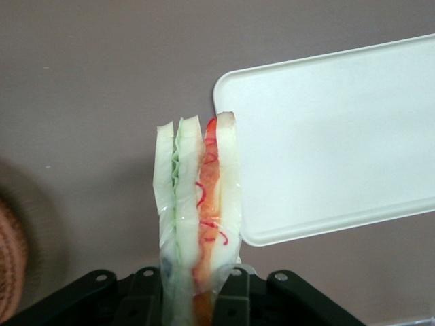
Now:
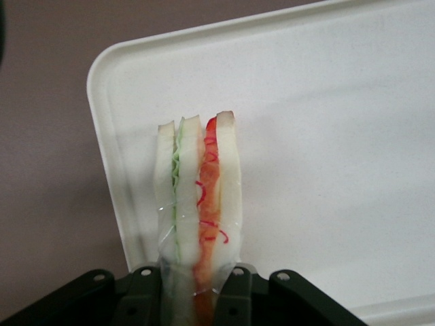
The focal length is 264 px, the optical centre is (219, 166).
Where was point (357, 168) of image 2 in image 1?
[353, 137]
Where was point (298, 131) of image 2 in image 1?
[322, 117]
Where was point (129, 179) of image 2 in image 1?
hidden
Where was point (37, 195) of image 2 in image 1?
hidden
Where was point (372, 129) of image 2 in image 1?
[361, 116]
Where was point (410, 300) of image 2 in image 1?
[377, 208]
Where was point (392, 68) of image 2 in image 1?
[372, 84]
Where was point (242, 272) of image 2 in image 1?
on the gripper
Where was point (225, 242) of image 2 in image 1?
moved
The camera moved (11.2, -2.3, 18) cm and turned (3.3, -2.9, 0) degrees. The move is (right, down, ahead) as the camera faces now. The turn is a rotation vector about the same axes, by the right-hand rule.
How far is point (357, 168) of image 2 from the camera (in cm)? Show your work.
In image 1: (353, 137)
Lens distortion: small
With the camera's turn undone = (353, 137) rotated by (-3.3, 2.9, 0) degrees = (370, 152)
Parallax in y = 152 − 168 = -16 px
Pixels from centre = 152 − 166 = -14 px
Depth = (focal length × move down − pixels from centre × move ahead) ÷ parallax = (264 × (-2.3) − (-14) × 18) ÷ (-16) = (-607.2 − (-252)) ÷ (-16) = -355.2 ÷ (-16) = 22.2 cm
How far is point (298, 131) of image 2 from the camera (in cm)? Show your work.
In image 1: (322, 117)
Lens distortion: small
With the camera's turn undone = (322, 117) rotated by (-3.3, 2.9, 0) degrees = (337, 132)
Parallax in x = 337 − 298 = 39 px
Pixels from centre = 337 − 219 = 118 px
Depth = (focal length × move right − pixels from centre × move ahead) ÷ parallax = (264 × 11.2 − 118 × 18) ÷ 39 = (2956.8 − 2124) ÷ 39 = 832.8 ÷ 39 = 21.4 cm
